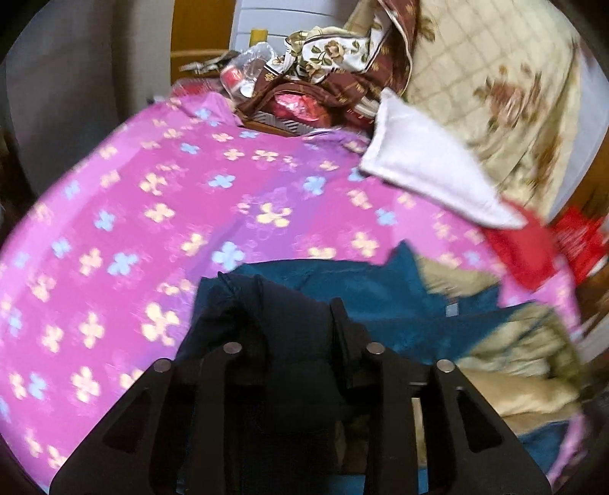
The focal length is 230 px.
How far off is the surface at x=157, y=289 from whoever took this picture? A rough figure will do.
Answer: 22 centimetres.
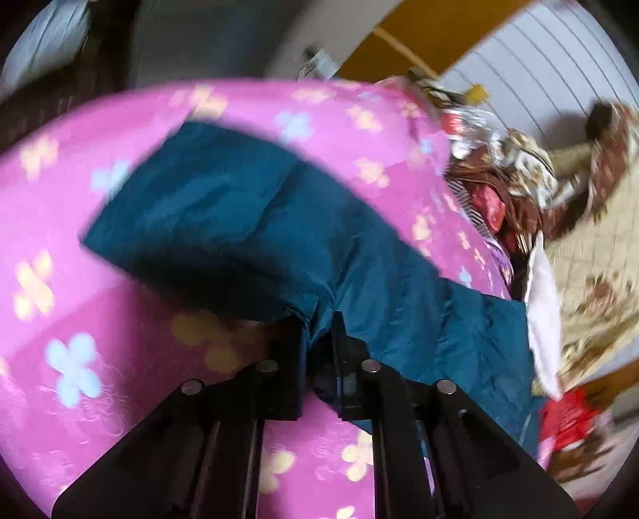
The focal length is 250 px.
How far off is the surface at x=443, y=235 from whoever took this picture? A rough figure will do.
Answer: 33 centimetres.
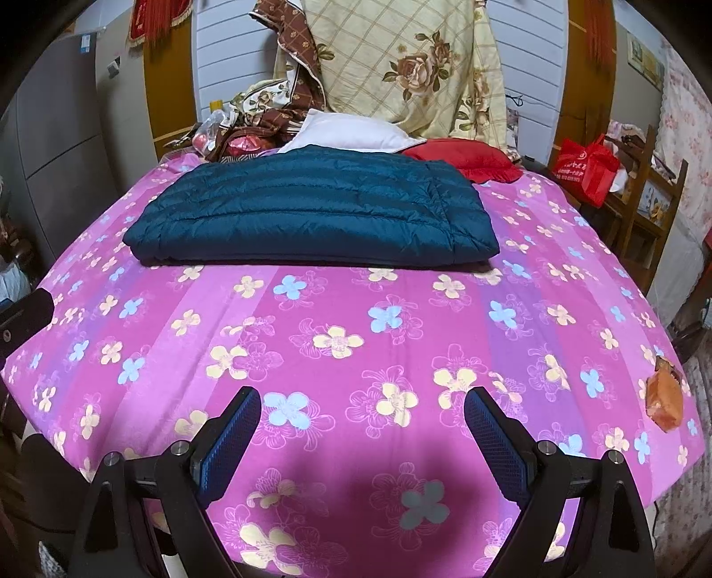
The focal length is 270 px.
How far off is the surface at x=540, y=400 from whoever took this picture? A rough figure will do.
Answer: 21 centimetres.
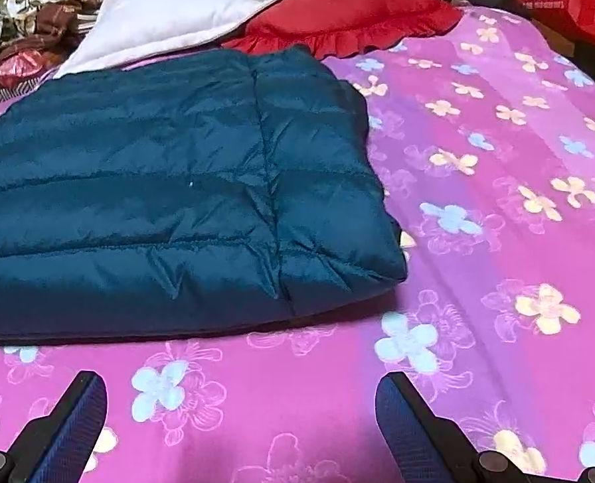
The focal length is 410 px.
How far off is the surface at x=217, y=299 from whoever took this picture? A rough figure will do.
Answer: 20 centimetres.
